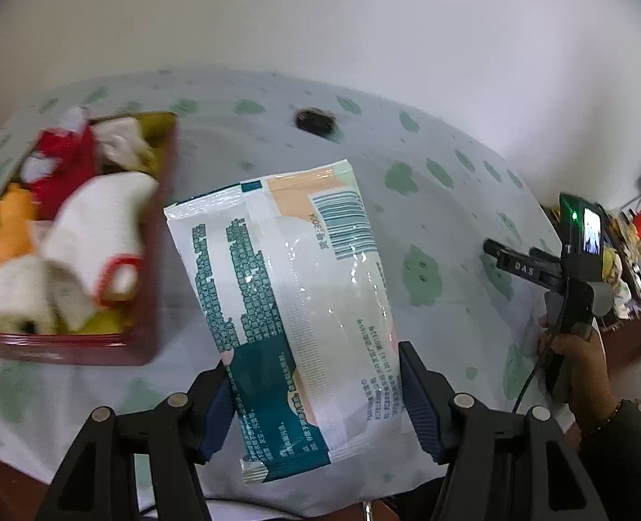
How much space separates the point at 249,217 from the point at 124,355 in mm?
108

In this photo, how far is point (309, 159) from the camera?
0.312m

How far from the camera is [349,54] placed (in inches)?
16.66

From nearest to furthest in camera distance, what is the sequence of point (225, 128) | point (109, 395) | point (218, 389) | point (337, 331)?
point (218, 389)
point (337, 331)
point (109, 395)
point (225, 128)

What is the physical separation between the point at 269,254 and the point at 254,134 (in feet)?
0.892

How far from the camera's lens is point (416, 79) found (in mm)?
467

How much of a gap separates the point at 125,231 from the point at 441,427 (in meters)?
0.176

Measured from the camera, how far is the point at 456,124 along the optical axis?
553 mm

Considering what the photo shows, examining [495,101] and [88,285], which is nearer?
[88,285]

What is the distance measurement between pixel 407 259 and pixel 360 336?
176 mm

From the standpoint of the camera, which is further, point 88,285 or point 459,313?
point 459,313

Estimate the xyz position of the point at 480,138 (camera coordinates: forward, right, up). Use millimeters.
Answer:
(581, 406, 312)

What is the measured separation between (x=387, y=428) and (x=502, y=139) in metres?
0.765

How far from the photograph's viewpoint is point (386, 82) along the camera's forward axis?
0.474m

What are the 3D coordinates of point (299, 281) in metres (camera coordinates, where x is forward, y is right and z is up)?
(0.101, -0.008, -0.007)

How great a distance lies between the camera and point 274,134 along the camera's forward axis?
325 millimetres

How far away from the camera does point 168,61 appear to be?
0.374 m

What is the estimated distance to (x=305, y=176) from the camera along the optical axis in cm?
11.6

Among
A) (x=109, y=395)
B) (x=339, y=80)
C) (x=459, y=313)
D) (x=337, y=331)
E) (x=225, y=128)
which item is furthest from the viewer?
(x=339, y=80)

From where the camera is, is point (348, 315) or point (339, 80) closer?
point (348, 315)

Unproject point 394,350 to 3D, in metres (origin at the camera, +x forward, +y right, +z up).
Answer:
(0.104, 0.029, -0.035)

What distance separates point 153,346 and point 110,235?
0.072 m

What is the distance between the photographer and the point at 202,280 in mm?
94
